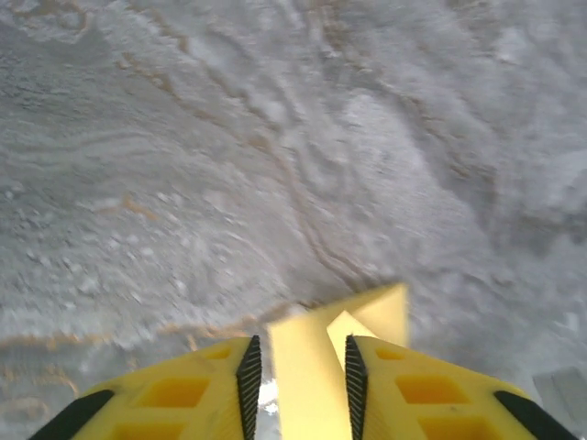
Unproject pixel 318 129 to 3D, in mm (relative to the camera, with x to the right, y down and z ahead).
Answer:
(11, -47, 187)

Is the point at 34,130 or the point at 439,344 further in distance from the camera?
the point at 439,344

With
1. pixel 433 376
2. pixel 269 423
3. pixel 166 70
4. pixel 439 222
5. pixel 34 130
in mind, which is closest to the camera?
pixel 433 376

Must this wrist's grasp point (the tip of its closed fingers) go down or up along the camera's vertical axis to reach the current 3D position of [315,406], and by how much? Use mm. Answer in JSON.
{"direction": "down", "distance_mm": 64}

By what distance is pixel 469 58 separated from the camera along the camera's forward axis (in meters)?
0.262

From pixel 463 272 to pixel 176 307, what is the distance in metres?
0.209

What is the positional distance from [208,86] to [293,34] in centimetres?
5.5

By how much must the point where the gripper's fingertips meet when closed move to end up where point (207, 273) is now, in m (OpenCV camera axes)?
(-0.040, -0.012, 0.063)

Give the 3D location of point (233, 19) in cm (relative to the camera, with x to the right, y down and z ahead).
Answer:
(-2.9, -8.9, 15.8)

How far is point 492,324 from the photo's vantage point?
0.292 m

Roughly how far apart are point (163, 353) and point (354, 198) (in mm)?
123

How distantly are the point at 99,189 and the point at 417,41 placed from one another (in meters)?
0.207

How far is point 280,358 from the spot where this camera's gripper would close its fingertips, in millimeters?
91

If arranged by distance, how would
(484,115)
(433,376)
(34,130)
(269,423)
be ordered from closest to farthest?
(433,376) → (34,130) → (269,423) → (484,115)

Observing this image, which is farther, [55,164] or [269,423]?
[269,423]

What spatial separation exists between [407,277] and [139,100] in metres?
0.180

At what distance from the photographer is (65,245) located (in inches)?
4.95

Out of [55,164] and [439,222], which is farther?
[439,222]

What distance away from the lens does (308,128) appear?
18.3cm

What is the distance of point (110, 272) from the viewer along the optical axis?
134 mm

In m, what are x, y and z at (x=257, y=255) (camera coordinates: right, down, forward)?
(-0.019, 0.016, 0.169)

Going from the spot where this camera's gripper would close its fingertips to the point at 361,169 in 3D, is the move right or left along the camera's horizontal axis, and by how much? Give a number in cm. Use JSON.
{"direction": "right", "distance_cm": 3.5}

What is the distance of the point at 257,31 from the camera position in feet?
0.542

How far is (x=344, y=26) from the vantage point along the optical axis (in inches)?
7.65

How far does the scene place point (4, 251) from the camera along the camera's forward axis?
0.116m

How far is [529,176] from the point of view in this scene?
321 millimetres

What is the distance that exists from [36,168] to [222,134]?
70 millimetres
